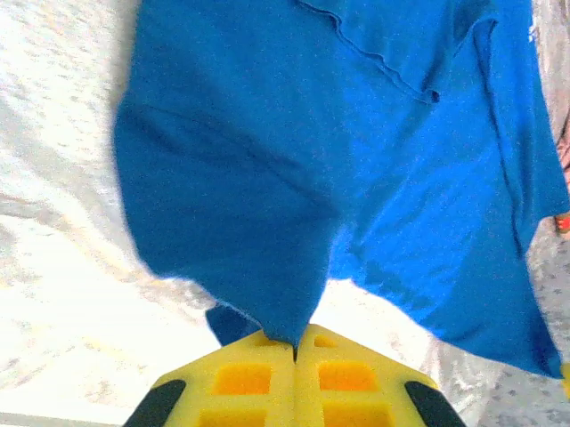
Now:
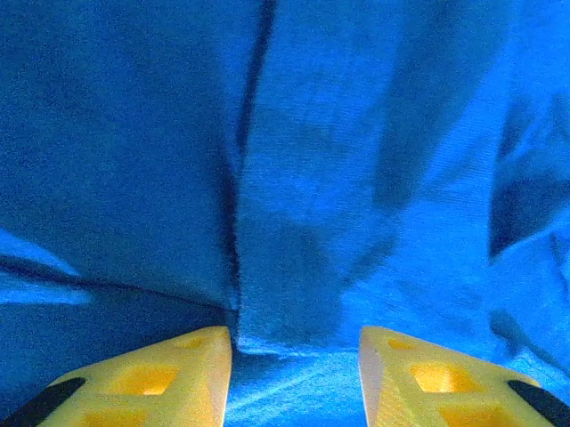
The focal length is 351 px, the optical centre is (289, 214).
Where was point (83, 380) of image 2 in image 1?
on the gripper
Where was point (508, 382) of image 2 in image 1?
on the gripper
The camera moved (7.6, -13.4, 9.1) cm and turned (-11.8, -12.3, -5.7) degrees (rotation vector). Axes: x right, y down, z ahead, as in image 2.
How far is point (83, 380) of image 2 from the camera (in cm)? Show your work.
Same point in image 1: it moves with the camera, so can't triangulate
Depth ~ 6.3 cm
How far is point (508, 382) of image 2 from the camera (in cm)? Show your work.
Same point in image 1: it moves with the camera, so can't triangulate
Depth ~ 6.2 cm
